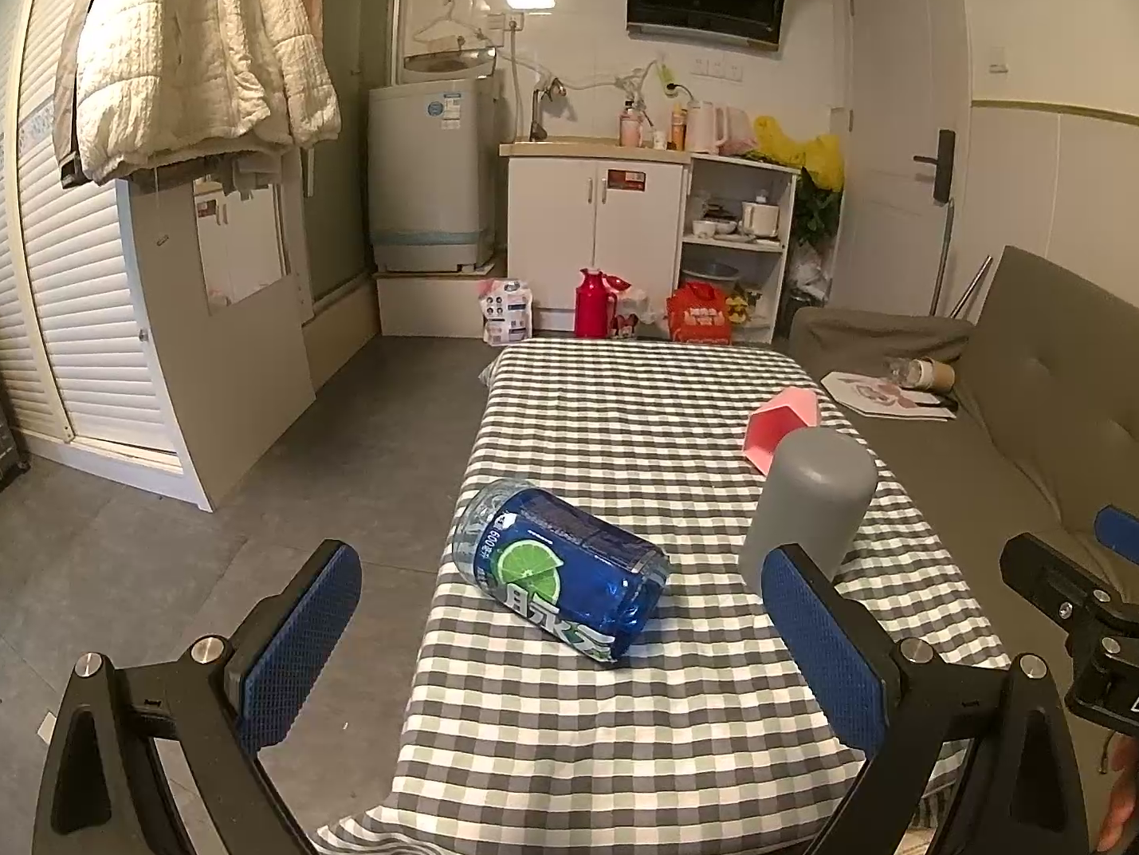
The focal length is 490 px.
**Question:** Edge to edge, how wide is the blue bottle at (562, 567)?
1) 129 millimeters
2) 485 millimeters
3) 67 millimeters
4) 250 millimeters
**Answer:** 3)

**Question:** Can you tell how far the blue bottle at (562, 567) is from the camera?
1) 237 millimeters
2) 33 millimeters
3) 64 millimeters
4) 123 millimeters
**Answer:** 1)

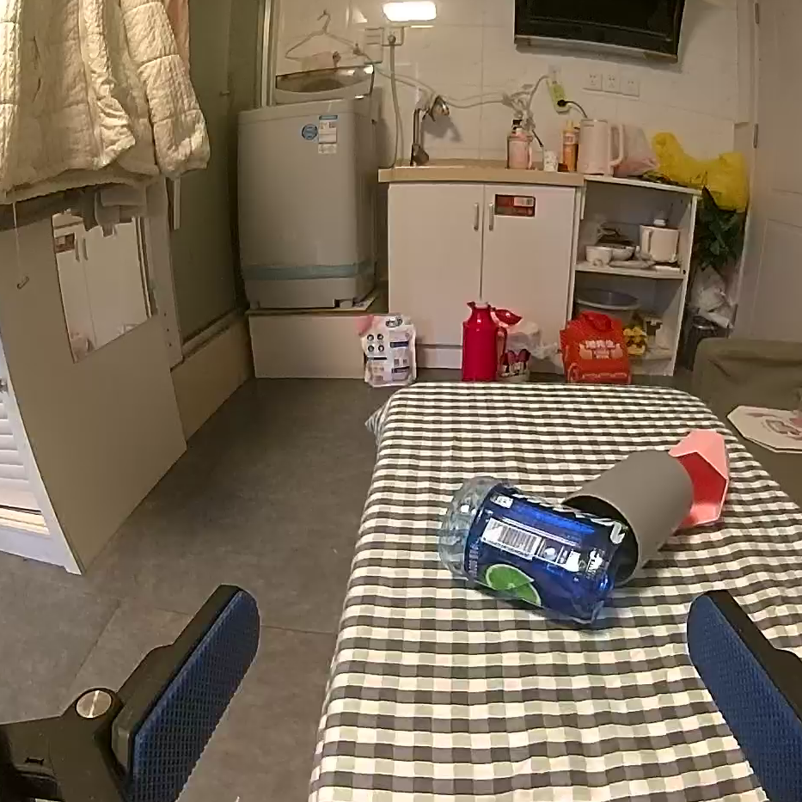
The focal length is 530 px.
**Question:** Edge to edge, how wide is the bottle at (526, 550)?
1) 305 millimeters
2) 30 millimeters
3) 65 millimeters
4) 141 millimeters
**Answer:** 3)

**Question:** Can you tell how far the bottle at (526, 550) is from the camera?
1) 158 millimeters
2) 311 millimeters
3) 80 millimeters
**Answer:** 2)

